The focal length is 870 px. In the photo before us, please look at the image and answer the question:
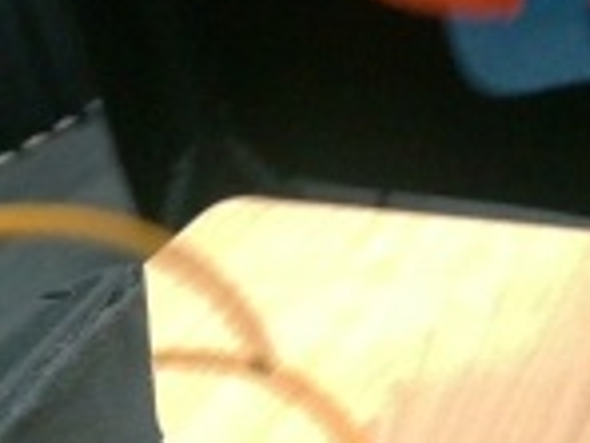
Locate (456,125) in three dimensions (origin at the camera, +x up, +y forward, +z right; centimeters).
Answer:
(17.2, 155.8, 29.5)

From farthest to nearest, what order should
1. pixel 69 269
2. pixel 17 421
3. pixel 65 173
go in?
pixel 65 173, pixel 69 269, pixel 17 421

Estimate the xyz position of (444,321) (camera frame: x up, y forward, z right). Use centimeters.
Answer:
(-6.3, 53.5, 9.5)

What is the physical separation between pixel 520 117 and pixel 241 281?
984mm

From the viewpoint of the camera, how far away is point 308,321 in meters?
0.56

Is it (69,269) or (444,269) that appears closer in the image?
(444,269)

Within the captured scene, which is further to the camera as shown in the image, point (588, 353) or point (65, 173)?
point (65, 173)

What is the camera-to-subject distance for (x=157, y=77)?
1604 millimetres

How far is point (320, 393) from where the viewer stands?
49.8 centimetres

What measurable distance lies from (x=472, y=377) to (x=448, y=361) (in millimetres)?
21

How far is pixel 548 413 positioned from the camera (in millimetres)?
444

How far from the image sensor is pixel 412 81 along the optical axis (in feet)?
5.10

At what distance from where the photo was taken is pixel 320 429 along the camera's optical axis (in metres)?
0.47

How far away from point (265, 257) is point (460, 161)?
3.309 feet

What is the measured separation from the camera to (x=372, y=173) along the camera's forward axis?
5.605 feet

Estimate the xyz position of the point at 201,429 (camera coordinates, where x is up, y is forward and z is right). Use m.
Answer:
(-0.118, 0.493, -0.052)

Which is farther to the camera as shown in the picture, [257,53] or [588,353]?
[257,53]

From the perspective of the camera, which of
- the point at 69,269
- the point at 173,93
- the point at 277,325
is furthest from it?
the point at 69,269

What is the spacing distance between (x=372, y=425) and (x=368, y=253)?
7.29 inches

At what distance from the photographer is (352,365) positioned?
20.30 inches

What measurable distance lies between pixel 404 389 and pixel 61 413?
0.42m

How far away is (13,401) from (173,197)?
63.31 inches

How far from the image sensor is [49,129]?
2.67 metres
